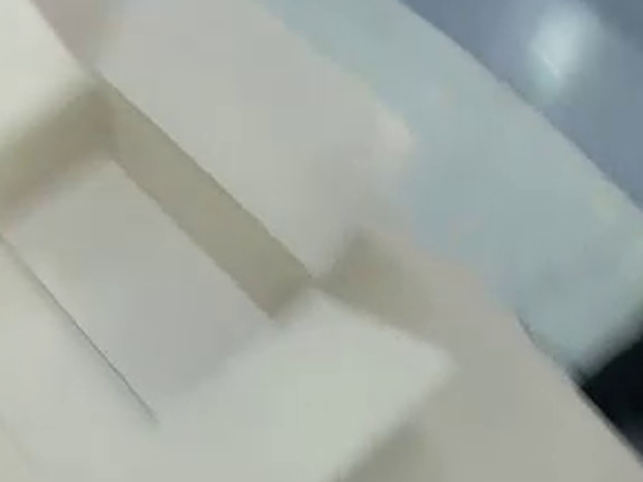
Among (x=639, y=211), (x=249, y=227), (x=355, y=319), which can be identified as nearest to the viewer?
(x=355, y=319)

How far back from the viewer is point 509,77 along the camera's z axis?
2.047 meters

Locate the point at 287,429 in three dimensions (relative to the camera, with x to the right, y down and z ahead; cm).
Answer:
(-1.8, 10.6, 44.3)

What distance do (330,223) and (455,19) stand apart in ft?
5.758

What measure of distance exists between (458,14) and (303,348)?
5.975 feet

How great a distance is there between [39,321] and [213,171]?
0.190 metres

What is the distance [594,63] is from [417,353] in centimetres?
190.5

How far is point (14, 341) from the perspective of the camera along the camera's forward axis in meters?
0.597

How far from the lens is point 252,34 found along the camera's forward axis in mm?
535

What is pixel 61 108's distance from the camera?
1.988 feet

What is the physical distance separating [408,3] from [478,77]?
296 mm

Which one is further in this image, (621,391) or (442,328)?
(621,391)

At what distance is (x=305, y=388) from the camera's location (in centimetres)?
46.8

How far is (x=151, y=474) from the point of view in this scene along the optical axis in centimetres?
45.2

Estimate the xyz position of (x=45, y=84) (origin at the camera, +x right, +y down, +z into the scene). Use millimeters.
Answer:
(-211, -128, 596)

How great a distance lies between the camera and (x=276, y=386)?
18.95 inches

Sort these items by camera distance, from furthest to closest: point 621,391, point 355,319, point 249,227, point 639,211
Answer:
point 639,211, point 621,391, point 249,227, point 355,319

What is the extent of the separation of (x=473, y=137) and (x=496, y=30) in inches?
16.06

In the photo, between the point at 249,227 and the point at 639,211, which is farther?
the point at 639,211

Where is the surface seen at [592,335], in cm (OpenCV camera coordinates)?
(60.2, 18.9, 170.0)

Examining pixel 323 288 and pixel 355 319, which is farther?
pixel 323 288

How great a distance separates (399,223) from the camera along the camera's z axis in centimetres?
70.1

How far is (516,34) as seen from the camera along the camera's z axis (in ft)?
7.012
